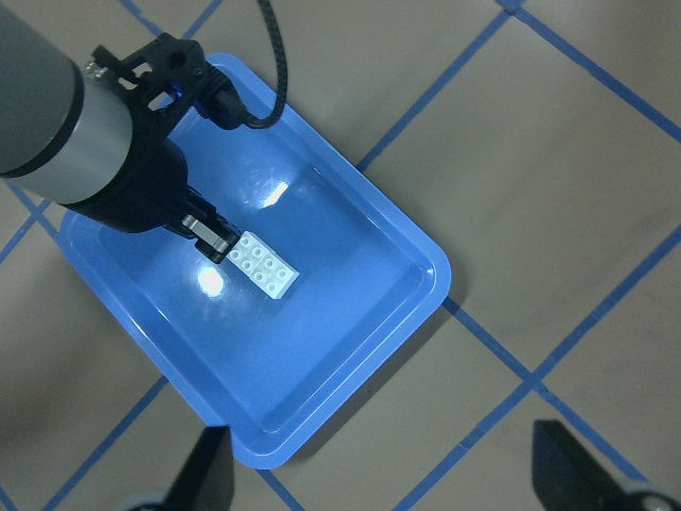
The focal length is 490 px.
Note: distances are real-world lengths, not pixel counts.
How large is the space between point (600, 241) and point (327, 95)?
0.931ft

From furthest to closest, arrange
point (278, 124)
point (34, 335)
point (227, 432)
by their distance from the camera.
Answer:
point (34, 335) > point (278, 124) > point (227, 432)

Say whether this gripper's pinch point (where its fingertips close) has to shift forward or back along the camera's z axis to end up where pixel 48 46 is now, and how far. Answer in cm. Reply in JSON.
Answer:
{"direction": "forward", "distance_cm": 9.1}

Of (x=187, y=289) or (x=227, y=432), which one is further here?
(x=187, y=289)

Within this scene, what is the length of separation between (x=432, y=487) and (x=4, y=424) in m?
0.46

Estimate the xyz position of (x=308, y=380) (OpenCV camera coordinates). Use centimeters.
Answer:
(-3.3, 11.9, 47.0)

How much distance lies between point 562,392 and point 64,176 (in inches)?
16.01

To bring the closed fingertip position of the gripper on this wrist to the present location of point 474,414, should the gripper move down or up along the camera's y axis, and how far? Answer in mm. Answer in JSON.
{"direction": "down", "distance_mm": 83}

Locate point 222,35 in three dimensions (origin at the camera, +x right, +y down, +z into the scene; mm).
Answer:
(-124, -228, 513)

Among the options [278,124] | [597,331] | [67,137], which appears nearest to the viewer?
[67,137]

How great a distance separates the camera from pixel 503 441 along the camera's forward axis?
43.1cm

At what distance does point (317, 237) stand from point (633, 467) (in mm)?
335

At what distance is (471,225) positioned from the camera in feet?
1.47

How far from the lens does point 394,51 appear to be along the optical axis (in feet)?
1.55

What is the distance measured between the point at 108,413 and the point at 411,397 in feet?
1.03

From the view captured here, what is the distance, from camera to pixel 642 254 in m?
0.42

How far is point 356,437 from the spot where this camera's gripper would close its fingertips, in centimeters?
31.7

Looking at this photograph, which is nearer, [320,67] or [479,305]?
[479,305]

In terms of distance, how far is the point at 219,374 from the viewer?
488 millimetres

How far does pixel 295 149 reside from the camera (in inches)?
19.09

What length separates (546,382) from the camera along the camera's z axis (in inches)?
16.79

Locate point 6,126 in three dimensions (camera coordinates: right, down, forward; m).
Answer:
(-0.157, -0.061, 0.230)

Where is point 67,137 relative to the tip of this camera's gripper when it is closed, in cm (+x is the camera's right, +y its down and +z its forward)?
(-15.6, -11.9, 9.9)

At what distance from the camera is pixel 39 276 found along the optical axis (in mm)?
541

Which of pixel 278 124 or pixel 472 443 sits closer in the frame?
pixel 472 443

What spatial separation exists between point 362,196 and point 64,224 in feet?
1.00

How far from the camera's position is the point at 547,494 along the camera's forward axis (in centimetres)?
13.5
